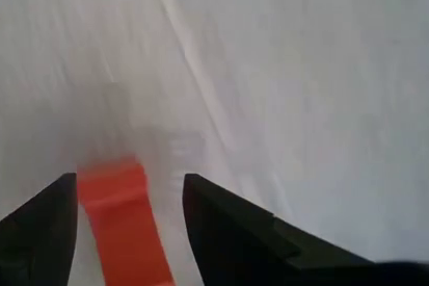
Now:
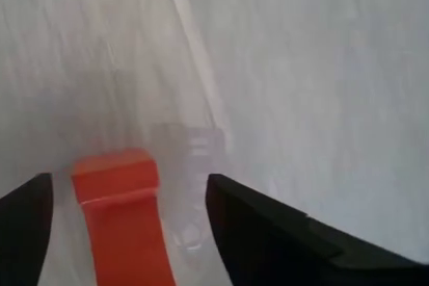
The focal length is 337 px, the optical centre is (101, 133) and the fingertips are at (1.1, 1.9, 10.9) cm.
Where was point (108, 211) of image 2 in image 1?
[107, 211]
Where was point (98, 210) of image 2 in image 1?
[98, 211]
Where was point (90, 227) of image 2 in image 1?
[94, 225]
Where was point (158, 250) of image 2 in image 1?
[153, 240]
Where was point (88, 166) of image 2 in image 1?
[87, 173]
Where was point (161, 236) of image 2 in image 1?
[155, 230]
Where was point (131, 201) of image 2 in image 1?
[126, 201]
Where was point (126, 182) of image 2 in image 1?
[121, 184]
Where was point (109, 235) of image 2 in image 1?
[110, 231]
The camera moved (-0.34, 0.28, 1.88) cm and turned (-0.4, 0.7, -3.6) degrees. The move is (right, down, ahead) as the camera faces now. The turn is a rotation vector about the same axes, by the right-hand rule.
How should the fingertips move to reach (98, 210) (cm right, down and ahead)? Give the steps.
Match in image 1: (98, 211)
Lens distortion: small
Without the rotation = (98, 211) rotated by (0.4, -0.7, 3.6) degrees = (89, 208)
Shift in x = 89 - 98 = -9 px, too small to triangulate
Depth ≈ 12.3 cm
Right of the camera = (x - centre x) · depth / focal length = (98 - 101) · 12.3 / 337 = -0.1 cm
Down from the camera = (y - centre y) · depth / focal length = (210 - 133) · 12.3 / 337 = 2.8 cm
From the fingertips = (right, down, depth) - fingertips = (-0.1, 2.8, 12.3) - (1.1, 1.9, 10.9) = (-1.2, 0.9, 1.4) cm
Is that point where the fingertips would close? maybe
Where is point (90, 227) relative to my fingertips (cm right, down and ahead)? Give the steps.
Match in image 1: (94, 225)
Lens distortion: small
Without the rotation = (94, 225) rotated by (0.4, -0.7, 3.6) degrees = (84, 222)
Shift in x = 84 - 90 = -6 px, too small to triangulate
Depth ≈ 12.5 cm
Right of the camera = (x - centre x) · depth / focal length = (90 - 101) · 12.5 / 337 = -0.4 cm
Down from the camera = (y - centre y) · depth / focal length = (227 - 133) · 12.5 / 337 = 3.5 cm
From the fingertips = (right, down, depth) - fingertips = (-0.4, 3.5, 12.5) - (1.1, 1.9, 10.9) = (-1.5, 1.6, 1.6) cm
Is that point where the fingertips would close? no
